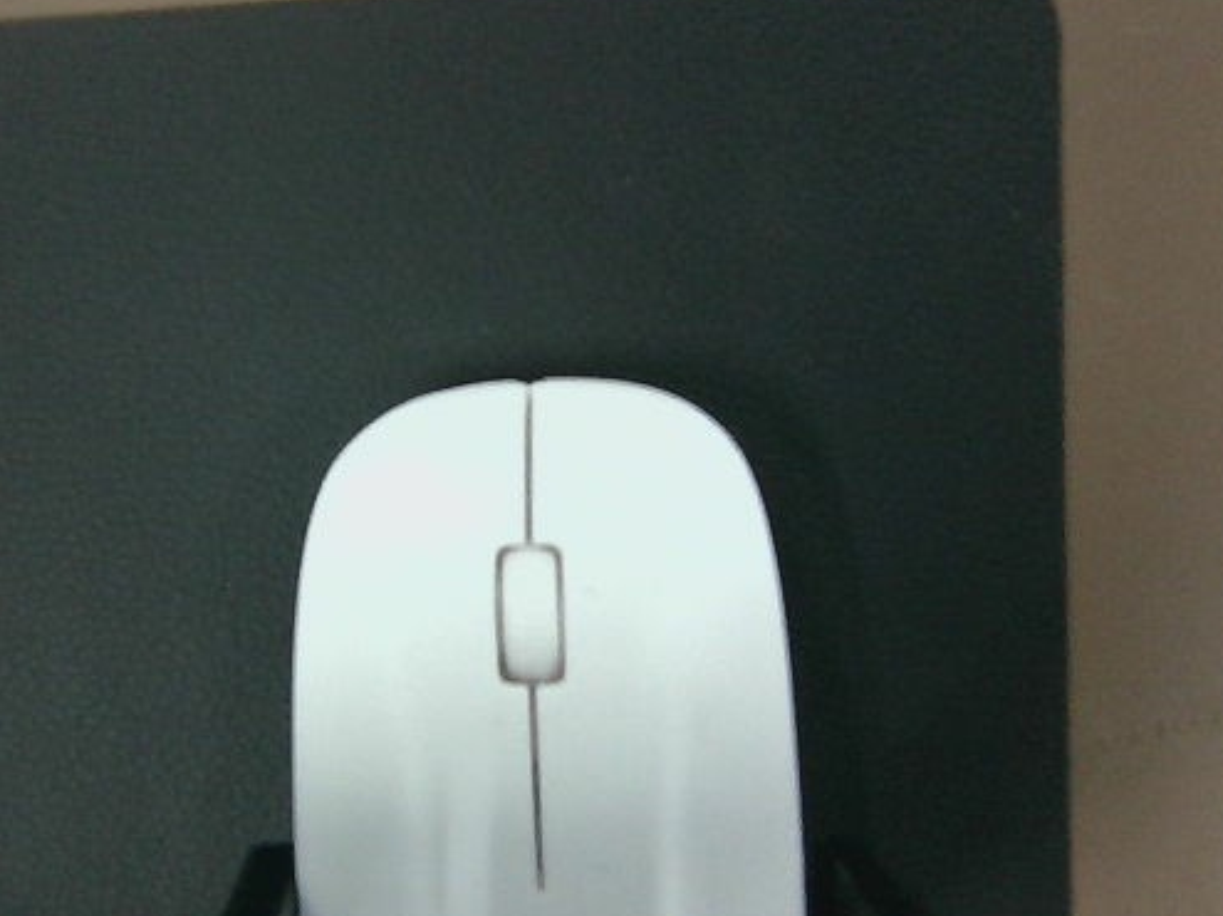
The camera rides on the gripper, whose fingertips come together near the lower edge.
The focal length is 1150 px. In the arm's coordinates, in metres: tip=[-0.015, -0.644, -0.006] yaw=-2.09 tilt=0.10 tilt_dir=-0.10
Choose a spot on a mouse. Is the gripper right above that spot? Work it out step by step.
Mouse: pixel (548, 825)
Going straight down, the gripper lands at: (558, 895)
Gap right in the image: about -0.002 m
Gap up in the image: about 0.021 m
Image right, in the arm's axes = (cos(yaw), sin(yaw)) = (cos(-2.09), sin(-2.09)) = (-0.496, -0.868)
Image up, in the arm's axes = (-sin(yaw), cos(yaw)) = (0.868, -0.496)
Move = gap right * image right + gap up * image up = -0.002 * (-0.496, -0.868) + 0.021 * (0.868, -0.496) = (0.019, -0.009) m
New position = tip + move = (-0.015, -0.644) + (0.019, -0.009) = (0.004, -0.653) m
Distance to move = sqrt(0.019^2 + (-0.009)^2) = 0.021 m
Lined up (within 0.02 m)? 0.021 >= 0.02, so no
